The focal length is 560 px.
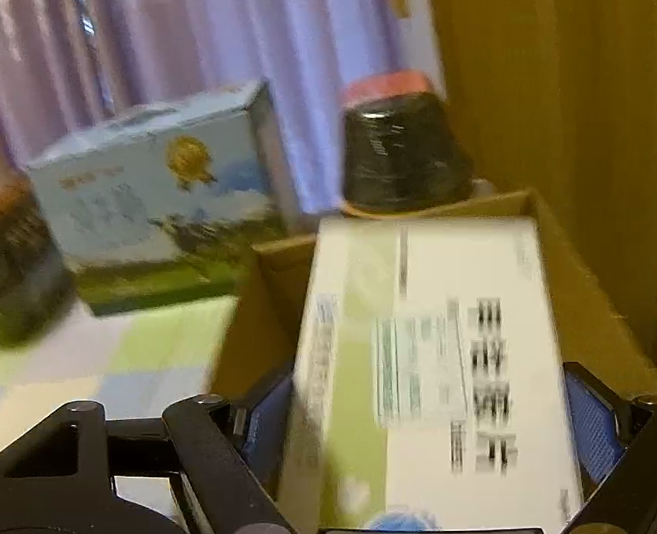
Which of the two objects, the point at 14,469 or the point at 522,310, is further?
the point at 522,310

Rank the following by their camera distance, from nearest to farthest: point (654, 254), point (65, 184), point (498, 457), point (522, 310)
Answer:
point (498, 457), point (522, 310), point (65, 184), point (654, 254)

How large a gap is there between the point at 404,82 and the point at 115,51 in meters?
1.158

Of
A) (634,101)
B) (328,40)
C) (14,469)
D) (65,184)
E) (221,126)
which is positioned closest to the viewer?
(14,469)

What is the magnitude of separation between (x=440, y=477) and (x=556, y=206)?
70.3 cm

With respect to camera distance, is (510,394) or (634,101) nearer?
(510,394)

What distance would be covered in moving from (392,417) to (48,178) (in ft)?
1.864

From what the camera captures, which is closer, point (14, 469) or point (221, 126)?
point (14, 469)

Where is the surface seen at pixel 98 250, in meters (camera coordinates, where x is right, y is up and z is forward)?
(-0.260, 0.016, 0.612)

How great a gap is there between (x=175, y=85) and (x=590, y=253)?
1171mm

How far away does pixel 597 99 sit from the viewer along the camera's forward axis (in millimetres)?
659

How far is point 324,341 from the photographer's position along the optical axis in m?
0.137

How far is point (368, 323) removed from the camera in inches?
5.46

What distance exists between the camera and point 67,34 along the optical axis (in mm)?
1391

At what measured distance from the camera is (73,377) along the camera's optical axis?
0.574m

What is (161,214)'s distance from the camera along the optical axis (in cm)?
58.3

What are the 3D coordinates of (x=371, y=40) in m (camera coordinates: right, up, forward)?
(0.095, 0.568, 1.364)

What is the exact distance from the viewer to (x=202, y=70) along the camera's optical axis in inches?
58.42

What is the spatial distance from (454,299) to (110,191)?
51.4cm

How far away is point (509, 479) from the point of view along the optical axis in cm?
10.7

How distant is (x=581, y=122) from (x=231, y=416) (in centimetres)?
69.8

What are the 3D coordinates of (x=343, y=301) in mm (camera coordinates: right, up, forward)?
(4, -9, 144)

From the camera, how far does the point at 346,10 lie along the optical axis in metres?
1.329
